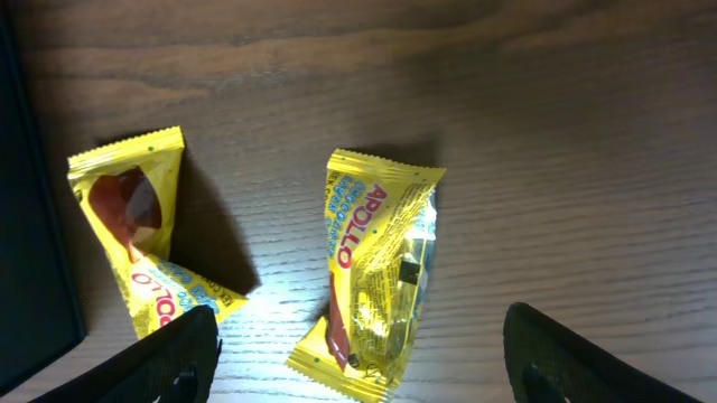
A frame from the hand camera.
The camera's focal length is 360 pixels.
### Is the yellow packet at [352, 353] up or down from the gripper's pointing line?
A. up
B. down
B. down

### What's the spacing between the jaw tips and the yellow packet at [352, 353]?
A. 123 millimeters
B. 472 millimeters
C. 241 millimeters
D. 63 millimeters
D. 63 millimeters

